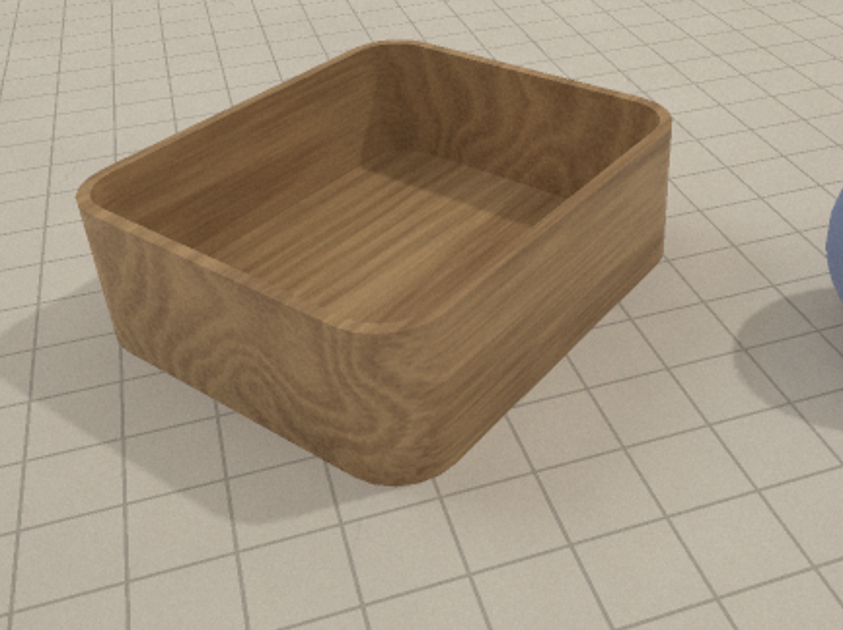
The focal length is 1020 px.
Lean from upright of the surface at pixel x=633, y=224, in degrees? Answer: 0
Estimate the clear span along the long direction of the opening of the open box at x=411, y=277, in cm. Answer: 12.2
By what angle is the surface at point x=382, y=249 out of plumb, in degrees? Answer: 90
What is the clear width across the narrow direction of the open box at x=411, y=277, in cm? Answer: 10.7
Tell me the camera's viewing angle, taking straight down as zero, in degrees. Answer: 53
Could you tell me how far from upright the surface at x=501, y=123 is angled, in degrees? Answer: 0
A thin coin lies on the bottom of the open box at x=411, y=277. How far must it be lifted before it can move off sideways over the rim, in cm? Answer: 4.0
